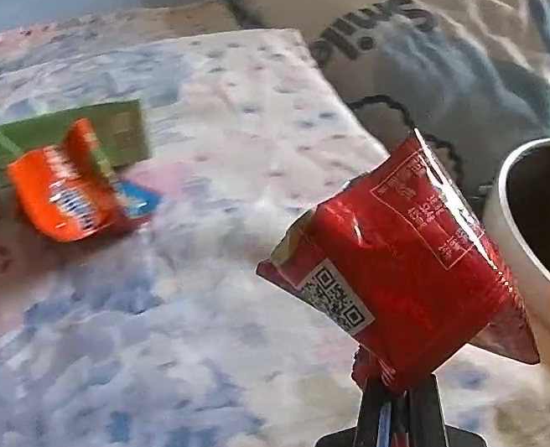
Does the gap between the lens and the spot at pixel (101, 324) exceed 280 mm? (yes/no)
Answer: No
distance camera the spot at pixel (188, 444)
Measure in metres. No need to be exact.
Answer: About 0.17 m.
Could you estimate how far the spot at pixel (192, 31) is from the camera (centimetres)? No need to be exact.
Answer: The depth is 63 cm.
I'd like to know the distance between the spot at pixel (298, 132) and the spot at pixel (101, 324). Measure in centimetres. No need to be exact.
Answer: About 18 cm, straight-line.
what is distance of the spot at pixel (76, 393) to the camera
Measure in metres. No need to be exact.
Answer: 0.19 m or so.
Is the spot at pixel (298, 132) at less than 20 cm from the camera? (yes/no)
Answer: No
